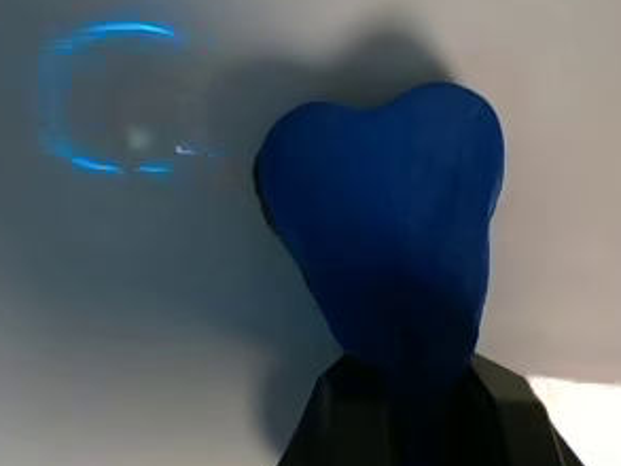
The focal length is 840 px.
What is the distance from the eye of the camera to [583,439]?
18.7cm

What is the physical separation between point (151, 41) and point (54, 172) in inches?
1.07

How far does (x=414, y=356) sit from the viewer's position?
12.4 cm

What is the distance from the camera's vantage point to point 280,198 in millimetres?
128

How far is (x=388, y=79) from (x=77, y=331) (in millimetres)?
72

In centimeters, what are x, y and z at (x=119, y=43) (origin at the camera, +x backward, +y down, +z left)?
(-14.3, -3.0, 3.0)

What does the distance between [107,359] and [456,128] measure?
0.253 ft

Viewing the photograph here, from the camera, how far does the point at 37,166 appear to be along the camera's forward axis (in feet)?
0.475

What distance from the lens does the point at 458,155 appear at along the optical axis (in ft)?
0.407

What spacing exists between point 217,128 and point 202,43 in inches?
0.56

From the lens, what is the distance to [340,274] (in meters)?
0.126

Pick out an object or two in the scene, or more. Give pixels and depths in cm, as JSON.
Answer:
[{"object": "blue eraser", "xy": [384, 231], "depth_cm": 12.5}]

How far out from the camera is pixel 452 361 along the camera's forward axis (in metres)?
0.125

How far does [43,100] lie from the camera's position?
0.142 metres

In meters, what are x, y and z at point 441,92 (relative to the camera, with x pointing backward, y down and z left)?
(-0.126, -0.021, -0.020)
